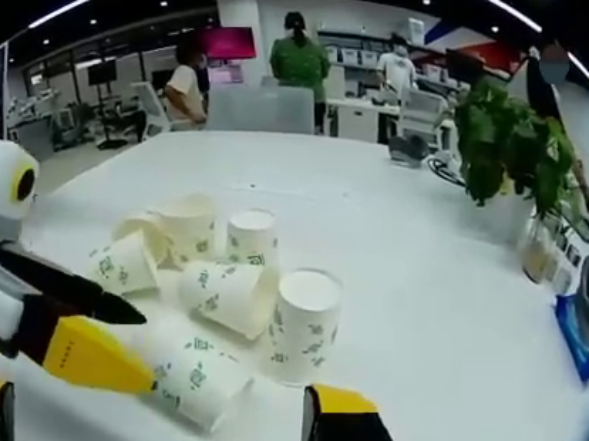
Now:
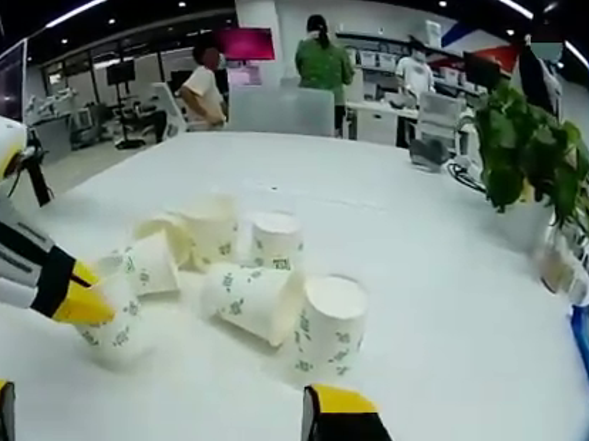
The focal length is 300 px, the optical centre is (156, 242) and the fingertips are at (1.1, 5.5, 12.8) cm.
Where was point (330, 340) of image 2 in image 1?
[304, 332]
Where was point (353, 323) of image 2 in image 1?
[326, 315]
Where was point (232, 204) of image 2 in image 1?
[211, 202]
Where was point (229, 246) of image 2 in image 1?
[206, 244]
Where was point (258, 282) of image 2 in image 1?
[232, 278]
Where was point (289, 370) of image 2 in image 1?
[265, 362]
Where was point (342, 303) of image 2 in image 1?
[315, 296]
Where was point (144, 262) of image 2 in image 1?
[122, 261]
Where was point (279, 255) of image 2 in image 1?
[254, 251]
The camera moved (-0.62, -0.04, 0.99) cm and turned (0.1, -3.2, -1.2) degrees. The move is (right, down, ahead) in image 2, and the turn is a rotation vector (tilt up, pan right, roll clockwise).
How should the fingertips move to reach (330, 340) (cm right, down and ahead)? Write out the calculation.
Match in image 1: (304, 332)
Lens distortion: too large to triangulate
Estimated depth ≈ 18.3 cm
Right of the camera ≈ 12.7 cm
Down from the camera ≈ 7.1 cm
From the fingertips = (right, down, depth) − fingertips = (12.7, 7.1, 18.3) − (1.1, 5.5, 12.8) = (11.6, 1.6, 5.5) cm
Is that point where the fingertips would close? no
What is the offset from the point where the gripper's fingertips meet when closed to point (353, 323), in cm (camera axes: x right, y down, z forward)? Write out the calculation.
Match in image 1: (326, 315)
Lens distortion: too large to triangulate
Estimated depth ≈ 17.3 cm
Right of the camera ≈ 14.0 cm
Down from the camera ≈ 5.7 cm
From the fingertips = (right, down, depth) − fingertips = (14.0, 5.7, 17.3) − (1.1, 5.5, 12.8) = (12.9, 0.2, 4.5) cm
Is that point where the fingertips would close? no
